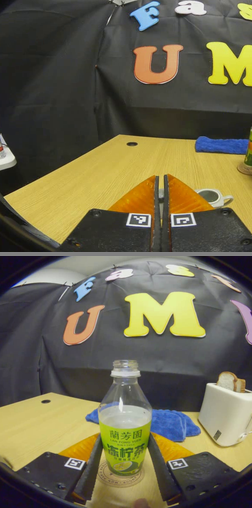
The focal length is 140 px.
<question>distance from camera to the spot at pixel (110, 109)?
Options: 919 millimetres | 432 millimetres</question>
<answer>919 millimetres</answer>
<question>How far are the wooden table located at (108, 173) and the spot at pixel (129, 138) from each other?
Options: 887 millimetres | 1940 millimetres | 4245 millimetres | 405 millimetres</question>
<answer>405 millimetres</answer>
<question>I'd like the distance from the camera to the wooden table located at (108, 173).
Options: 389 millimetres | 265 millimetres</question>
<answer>389 millimetres</answer>
